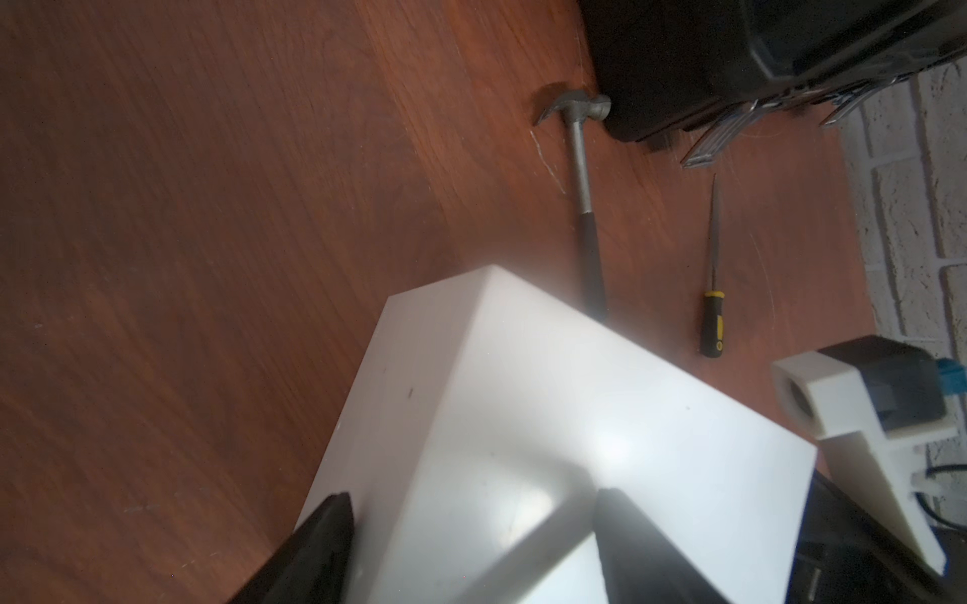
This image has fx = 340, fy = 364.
[request] Estimate how far the hammer at (584, 199) sits to the left or right of the gripper tips. I need it in cm. A rough figure will do.
[reply] right 9
[request] Must the end effector translate rightward to align with the yellow-handled screwdriver at (712, 324)?
[reply] yes
[request] Say the depth of the yellow-handled screwdriver at (712, 324). I need it in cm. A rough figure will do. Leave out the unit.
[reply] 33
[request] If we only count the gripper's forward direction, how far is the hammer at (584, 199) from the fingertips in cm? A rough figure will do. Leave out the unit.
[reply] 22
